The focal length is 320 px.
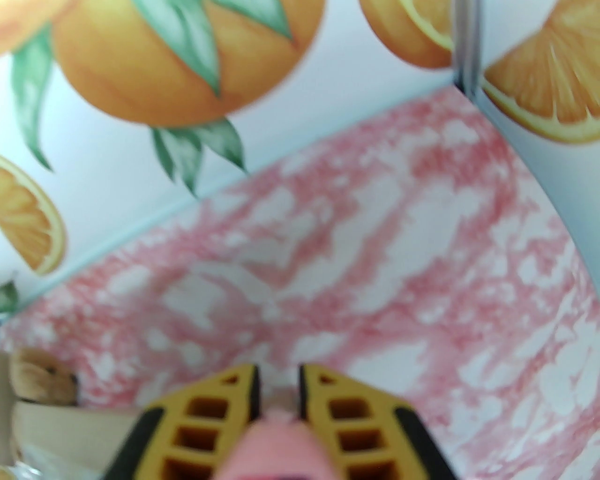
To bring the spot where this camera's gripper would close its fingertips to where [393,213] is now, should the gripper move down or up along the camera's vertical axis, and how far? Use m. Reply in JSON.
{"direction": "up", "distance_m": 0.062}

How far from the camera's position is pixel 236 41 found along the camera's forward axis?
0.858ft

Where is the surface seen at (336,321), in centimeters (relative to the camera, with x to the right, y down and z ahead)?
(5.3, 9.1, 28.4)

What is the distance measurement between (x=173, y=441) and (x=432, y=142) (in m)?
0.373

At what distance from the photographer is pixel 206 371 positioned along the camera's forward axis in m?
0.303

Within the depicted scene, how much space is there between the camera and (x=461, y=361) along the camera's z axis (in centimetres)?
22.6

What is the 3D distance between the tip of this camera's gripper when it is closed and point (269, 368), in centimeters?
21.6

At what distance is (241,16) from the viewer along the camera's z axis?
23.9cm

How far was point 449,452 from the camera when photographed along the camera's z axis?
0.188 meters

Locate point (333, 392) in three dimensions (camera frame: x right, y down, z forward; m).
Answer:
(0.013, 0.042, 0.069)

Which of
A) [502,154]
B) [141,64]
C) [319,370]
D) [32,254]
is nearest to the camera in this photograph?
[319,370]

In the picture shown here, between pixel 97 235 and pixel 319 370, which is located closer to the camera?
pixel 319 370

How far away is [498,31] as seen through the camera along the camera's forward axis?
0.240 metres

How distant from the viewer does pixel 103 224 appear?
16.31 inches

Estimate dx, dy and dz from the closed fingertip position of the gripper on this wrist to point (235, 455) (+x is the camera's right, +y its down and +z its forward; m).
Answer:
(-0.011, -0.005, -0.044)

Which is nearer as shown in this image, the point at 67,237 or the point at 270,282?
the point at 270,282

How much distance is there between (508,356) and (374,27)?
1.200ft

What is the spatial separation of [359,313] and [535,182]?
25.8 cm

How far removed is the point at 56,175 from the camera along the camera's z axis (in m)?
0.310

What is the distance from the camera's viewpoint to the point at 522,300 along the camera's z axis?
22.3 centimetres

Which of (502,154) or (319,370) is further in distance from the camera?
(502,154)

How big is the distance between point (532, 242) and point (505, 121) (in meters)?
0.194

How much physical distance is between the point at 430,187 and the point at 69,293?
22.29 inches

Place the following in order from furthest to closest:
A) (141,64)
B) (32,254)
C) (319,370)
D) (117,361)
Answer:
1. (32,254)
2. (117,361)
3. (141,64)
4. (319,370)

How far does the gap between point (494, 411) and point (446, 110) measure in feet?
1.165

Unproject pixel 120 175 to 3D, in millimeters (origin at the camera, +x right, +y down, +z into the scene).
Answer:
(-204, -63, 354)

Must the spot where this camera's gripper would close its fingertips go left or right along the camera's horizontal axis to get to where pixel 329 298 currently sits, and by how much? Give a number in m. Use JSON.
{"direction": "right", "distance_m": 0.045}
